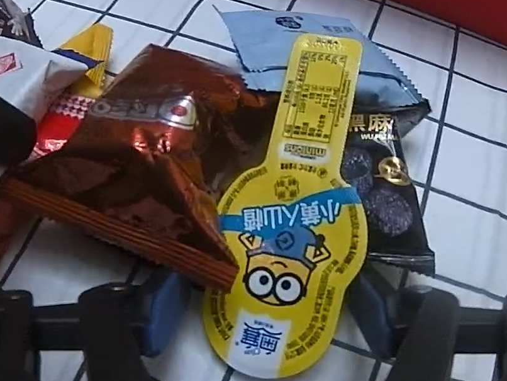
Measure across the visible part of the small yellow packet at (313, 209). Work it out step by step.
Physical span ≈ 4.6 cm
Endpoints: (223, 196), (365, 217)
Span in pixels = √((365 - 223)² + (217 - 196)²) = 144 px
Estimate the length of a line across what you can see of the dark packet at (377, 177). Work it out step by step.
Physical span ≈ 5.7 cm
Endpoints: (360, 113), (402, 267)
Span in pixels = √((402 - 360)² + (267 - 113)²) = 160 px
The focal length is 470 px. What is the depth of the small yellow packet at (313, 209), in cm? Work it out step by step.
Distance from the camera = focal length × physical span / span in pixels = 470 × 4.6 / 144 = 15.0 cm
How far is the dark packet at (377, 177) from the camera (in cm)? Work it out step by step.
Distance from the camera = focal length × physical span / span in pixels = 470 × 5.7 / 160 = 16.7 cm
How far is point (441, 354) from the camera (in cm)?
6.9
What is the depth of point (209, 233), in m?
0.131
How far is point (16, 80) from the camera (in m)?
0.152
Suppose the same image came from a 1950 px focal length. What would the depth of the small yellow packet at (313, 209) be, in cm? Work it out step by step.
Distance from the camera = focal length × physical span / span in pixels = 1950 × 4.6 / 144 = 62.3 cm
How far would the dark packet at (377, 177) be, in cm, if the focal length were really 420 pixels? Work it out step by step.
Distance from the camera = focal length × physical span / span in pixels = 420 × 5.7 / 160 = 15.0 cm
